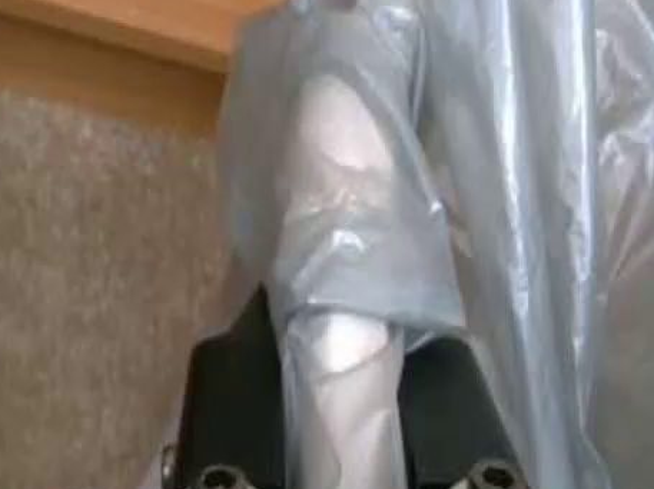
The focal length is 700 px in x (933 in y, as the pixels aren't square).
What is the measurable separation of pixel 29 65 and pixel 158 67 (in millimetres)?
72

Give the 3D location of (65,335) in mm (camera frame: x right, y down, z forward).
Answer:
(-140, 36, 360)

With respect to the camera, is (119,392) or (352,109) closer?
(352,109)

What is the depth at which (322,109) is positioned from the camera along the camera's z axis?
0.415 ft

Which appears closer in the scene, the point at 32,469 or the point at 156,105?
the point at 32,469

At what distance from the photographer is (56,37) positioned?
376 millimetres

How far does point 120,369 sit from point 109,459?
0.039 m

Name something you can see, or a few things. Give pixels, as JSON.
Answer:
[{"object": "garbage bag", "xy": [554, 170]}]

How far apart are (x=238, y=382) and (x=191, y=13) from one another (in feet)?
1.043

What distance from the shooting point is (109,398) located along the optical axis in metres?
0.358

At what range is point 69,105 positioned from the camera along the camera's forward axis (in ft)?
1.336

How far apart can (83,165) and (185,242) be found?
68 millimetres

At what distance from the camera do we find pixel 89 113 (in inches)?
16.25

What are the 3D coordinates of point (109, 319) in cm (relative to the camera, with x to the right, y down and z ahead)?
(-12.0, 3.1, 37.4)

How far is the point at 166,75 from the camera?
405 millimetres

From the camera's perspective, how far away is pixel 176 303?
39.9 cm

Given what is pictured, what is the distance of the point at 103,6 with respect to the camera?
374 millimetres
